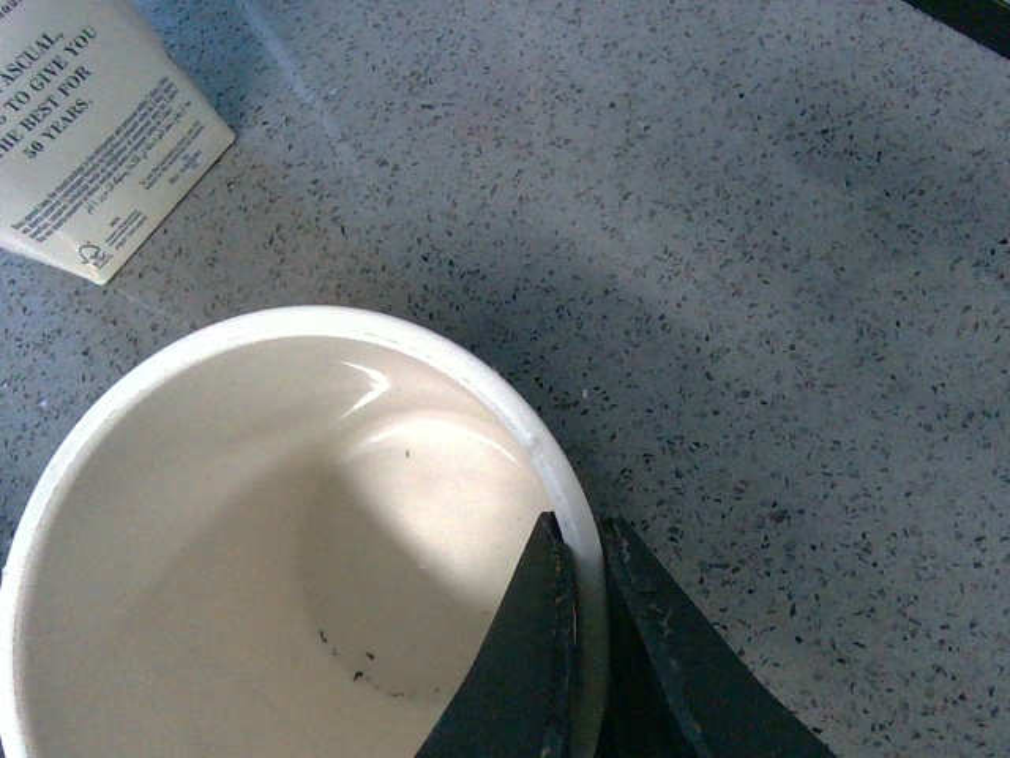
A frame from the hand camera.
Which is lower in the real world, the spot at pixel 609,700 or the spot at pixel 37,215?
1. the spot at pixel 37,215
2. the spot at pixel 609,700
1
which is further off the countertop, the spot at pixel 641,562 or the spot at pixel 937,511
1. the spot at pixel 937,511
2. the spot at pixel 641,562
2
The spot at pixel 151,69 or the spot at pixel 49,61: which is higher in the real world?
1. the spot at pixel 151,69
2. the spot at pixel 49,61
2
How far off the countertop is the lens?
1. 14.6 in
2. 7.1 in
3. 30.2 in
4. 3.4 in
2
